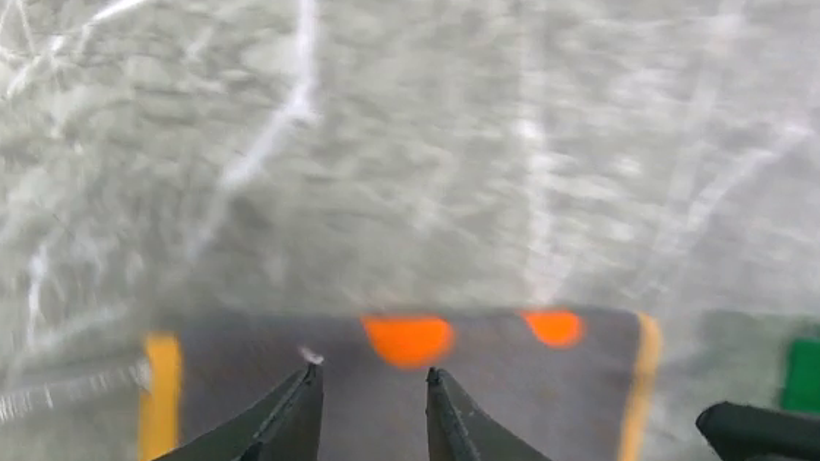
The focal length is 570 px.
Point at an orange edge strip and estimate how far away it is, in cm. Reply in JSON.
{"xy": [158, 416], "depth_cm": 18.2}
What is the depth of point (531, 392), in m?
0.28
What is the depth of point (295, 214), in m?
0.20
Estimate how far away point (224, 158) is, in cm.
18.3
